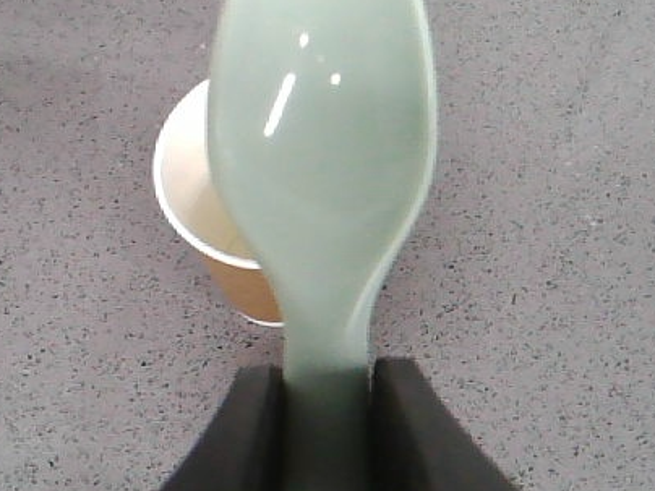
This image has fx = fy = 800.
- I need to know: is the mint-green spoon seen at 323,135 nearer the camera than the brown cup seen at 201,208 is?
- yes
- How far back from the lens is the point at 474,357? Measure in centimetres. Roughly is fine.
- approx. 41 centimetres
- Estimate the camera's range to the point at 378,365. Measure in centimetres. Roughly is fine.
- approx. 11 centimetres
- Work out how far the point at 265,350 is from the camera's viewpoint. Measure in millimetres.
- approx. 414 millimetres
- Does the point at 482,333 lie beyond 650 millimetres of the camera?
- no
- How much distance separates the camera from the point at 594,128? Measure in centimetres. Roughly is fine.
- approx. 47 centimetres
